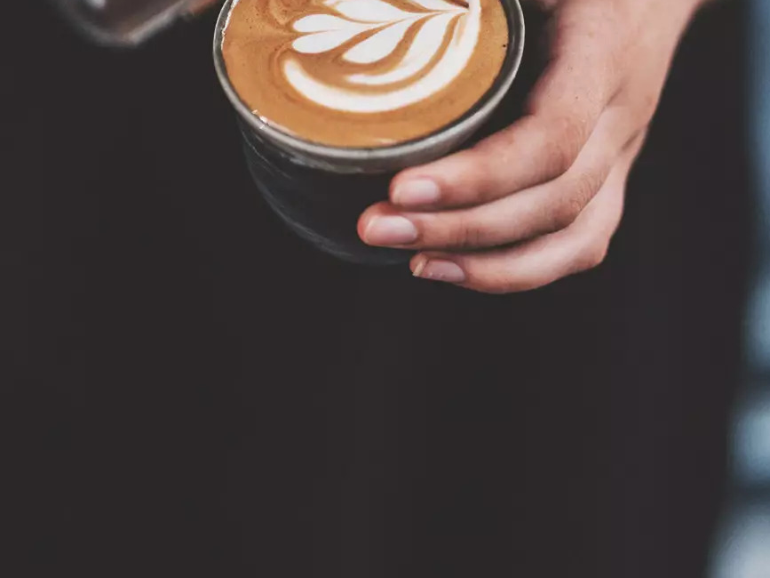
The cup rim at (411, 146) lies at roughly 15.2 in from the camera.
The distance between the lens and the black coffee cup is 15.3 in.
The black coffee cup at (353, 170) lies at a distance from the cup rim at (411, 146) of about 0.7 in.
